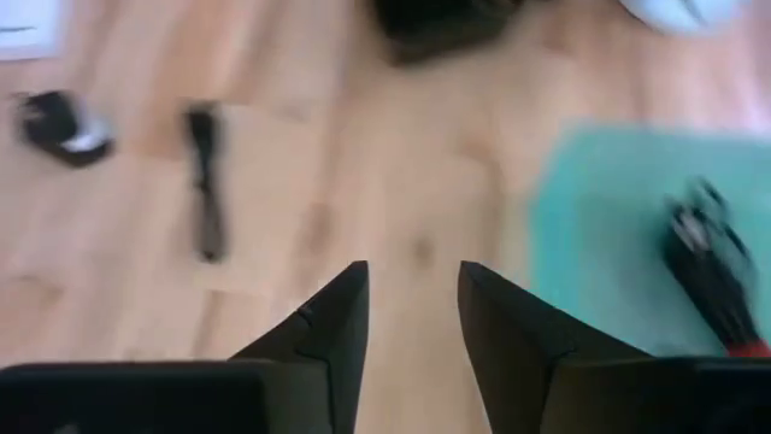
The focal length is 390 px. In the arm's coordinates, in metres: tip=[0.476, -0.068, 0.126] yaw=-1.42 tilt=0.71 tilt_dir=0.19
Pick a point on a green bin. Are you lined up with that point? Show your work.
Green bin: pixel (639, 229)
Where the gripper would land, going straight down: (408, 322)
Error right in the image ≈ 0.147 m
Error up in the image ≈ 0.056 m
Image right, in the arm's axes = (cos(yaw), sin(yaw)) = (cos(-1.42), sin(-1.42)) = (0.150, -0.989)
Image up, in the arm's axes = (-sin(yaw), cos(yaw)) = (0.989, 0.150)
Move = error right · image right + error up · image up = 0.147 · (0.150, -0.989) + 0.056 · (0.989, 0.150) = (0.077, -0.137) m
Goal = tip + move = (0.476, -0.068) + (0.077, -0.137) = (0.553, -0.205) m
Distance to move = √(0.077² + (-0.137)²) = 0.157 m
Lined up (within 0.02 m)? 0.157 ≥ 0.02, so no
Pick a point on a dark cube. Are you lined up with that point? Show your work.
Dark cube: pixel (54, 123)
Where the gripper would land, going straight down: (408, 322)
Error right in the image ≈ -0.209 m
Error up in the image ≈ 0.109 m
Image right, in the arm's axes = (cos(yaw), sin(yaw)) = (cos(-1.42), sin(-1.42)) = (0.150, -0.989)
Image up, in the arm's axes = (-sin(yaw), cos(yaw)) = (0.989, 0.150)
Move = error right · image right + error up · image up = -0.209 · (0.150, -0.989) + 0.109 · (0.989, 0.150) = (0.076, 0.223) m
Goal = tip + move = (0.476, -0.068) + (0.076, 0.223) = (0.552, 0.155) m
Distance to move = √(0.076² + 0.223²) = 0.236 m
Lined up (within 0.02 m)? 0.236 ≥ 0.02, so no
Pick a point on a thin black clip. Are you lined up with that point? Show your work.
Thin black clip: pixel (207, 180)
Where the gripper would land, going straight down: (408, 322)
Error right in the image ≈ -0.130 m
Error up in the image ≈ 0.089 m
Image right, in the arm's axes = (cos(yaw), sin(yaw)) = (cos(-1.42), sin(-1.42)) = (0.150, -0.989)
Image up, in the arm's axes = (-sin(yaw), cos(yaw)) = (0.989, 0.150)
Move = error right · image right + error up · image up = -0.130 · (0.150, -0.989) + 0.089 · (0.989, 0.150) = (0.069, 0.142) m
Goal = tip + move = (0.476, -0.068) + (0.069, 0.142) = (0.545, 0.074) m
Distance to move = √(0.069² + 0.142²) = 0.158 m
Lined up (within 0.02 m)? 0.158 ≥ 0.02, so no
